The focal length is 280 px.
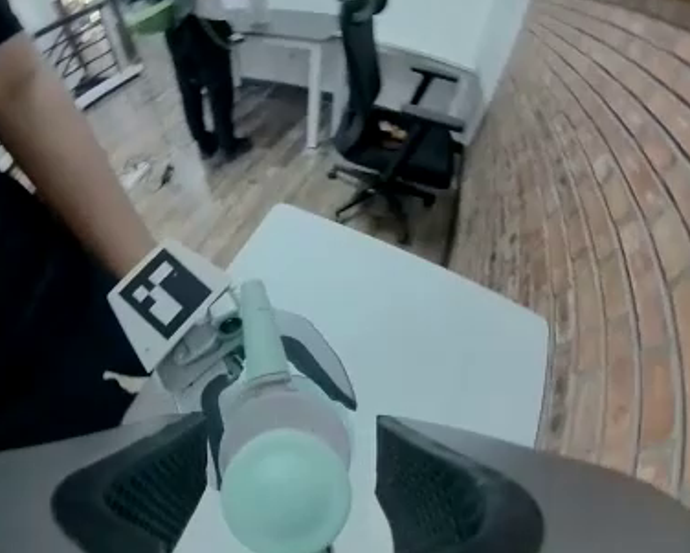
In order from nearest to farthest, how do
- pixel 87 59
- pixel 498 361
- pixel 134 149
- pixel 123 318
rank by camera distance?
pixel 123 318 < pixel 498 361 < pixel 134 149 < pixel 87 59

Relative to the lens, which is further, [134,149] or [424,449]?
[134,149]

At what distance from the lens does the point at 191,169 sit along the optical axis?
1.60 metres

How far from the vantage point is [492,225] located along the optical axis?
1.02 meters

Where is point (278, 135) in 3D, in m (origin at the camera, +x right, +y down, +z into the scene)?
(-0.471, -1.066, 1.901)

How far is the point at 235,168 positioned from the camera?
165.7cm

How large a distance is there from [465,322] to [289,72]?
102.23 inches

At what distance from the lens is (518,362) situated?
1.489 ft

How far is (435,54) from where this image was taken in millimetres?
1322

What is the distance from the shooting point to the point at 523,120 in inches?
39.06

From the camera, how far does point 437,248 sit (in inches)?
59.73

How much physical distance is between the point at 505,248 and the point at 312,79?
4.730 ft

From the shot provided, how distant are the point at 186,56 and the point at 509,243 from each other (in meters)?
1.74

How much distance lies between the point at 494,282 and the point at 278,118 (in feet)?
6.61

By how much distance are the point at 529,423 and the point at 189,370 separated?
1.681 ft

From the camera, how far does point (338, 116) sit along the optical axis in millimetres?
1854

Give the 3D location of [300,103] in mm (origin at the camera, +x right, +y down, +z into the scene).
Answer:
(-348, -1523, 2193)

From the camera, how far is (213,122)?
147.3cm

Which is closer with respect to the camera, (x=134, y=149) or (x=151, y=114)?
(x=134, y=149)

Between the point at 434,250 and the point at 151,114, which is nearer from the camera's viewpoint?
the point at 434,250

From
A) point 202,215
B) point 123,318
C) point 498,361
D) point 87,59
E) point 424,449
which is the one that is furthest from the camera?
point 87,59

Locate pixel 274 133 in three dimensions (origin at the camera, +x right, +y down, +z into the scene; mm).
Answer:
(-502, -1089, 1909)

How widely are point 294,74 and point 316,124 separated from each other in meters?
0.88
